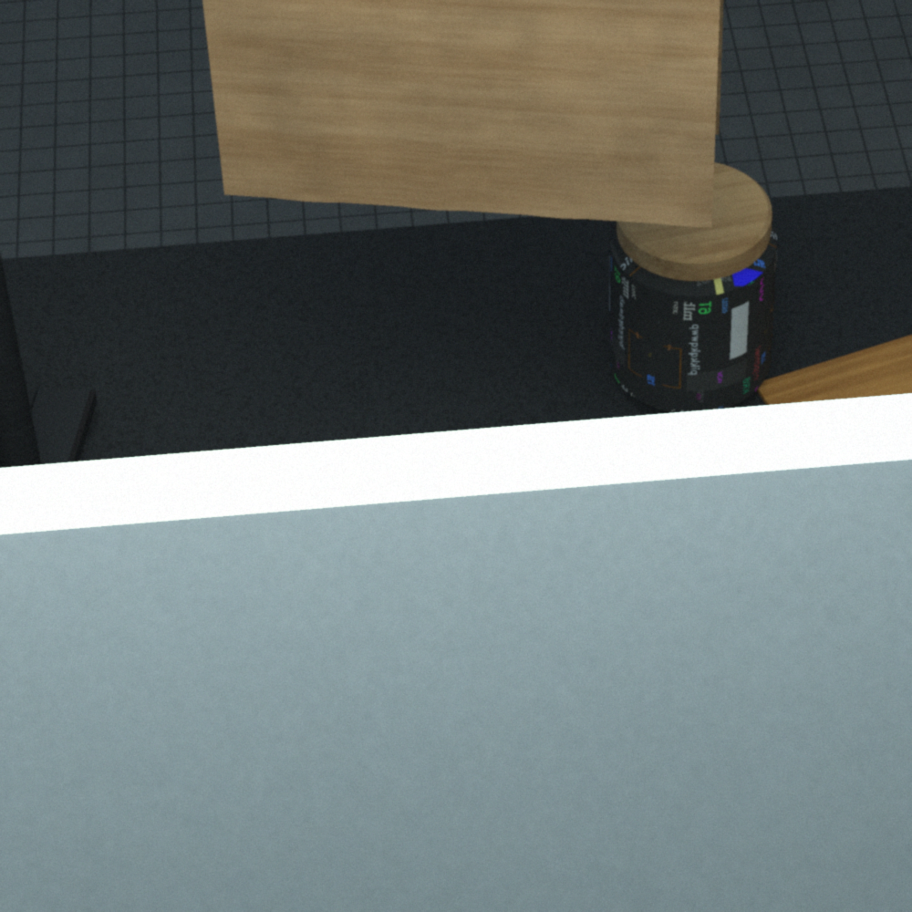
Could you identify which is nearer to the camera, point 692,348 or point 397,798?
point 397,798

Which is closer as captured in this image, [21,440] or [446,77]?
[446,77]

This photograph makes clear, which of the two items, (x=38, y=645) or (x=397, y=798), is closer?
(x=38, y=645)

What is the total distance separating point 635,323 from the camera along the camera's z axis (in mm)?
1476

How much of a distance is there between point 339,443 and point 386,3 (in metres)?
0.551

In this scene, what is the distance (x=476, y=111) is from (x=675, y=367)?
0.926ft

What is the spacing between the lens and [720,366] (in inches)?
58.35

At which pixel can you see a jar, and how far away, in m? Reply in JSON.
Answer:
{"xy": [696, 302], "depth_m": 1.449}

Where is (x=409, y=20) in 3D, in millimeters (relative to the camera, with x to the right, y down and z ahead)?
(-19, -173, 1208)

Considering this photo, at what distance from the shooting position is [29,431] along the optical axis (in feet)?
4.685

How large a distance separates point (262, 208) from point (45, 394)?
1115 millimetres

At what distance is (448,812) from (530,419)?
30.47 inches

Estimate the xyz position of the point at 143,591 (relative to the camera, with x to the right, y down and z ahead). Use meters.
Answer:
(-0.070, 0.030, 0.684)

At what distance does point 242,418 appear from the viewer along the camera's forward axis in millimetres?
1525

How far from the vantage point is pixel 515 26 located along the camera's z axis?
3.948 ft

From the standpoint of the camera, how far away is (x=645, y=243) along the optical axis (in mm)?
1443

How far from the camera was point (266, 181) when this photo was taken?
1.278 meters

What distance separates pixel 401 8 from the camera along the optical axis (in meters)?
1.205
